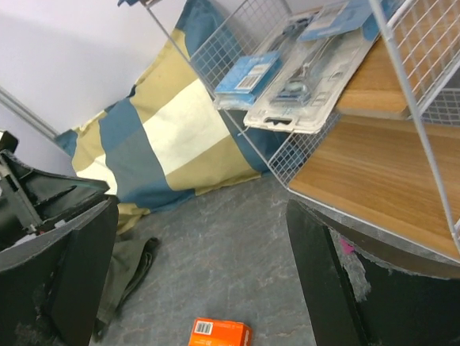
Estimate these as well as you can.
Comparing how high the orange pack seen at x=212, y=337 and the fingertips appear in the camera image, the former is lower.
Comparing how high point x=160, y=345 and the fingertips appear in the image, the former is lower.
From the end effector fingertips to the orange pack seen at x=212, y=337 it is 40.8 centimeters.
